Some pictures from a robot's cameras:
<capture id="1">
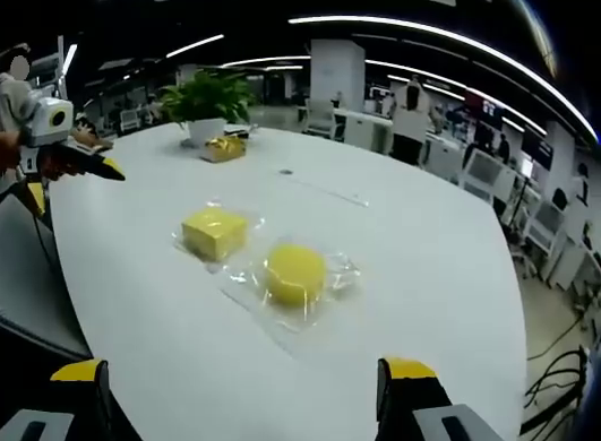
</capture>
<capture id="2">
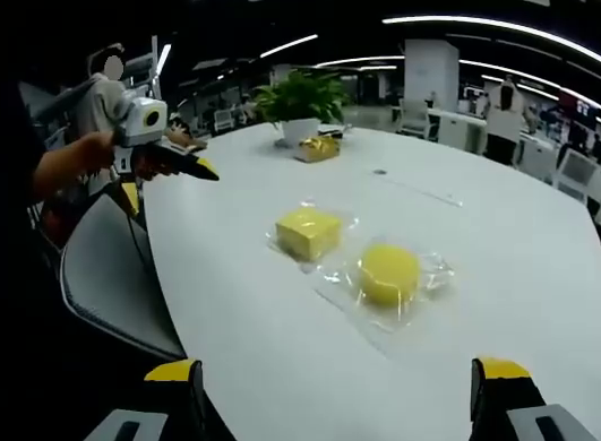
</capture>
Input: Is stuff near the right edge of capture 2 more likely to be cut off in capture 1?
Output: no
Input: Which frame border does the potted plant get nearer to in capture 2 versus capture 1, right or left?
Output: right
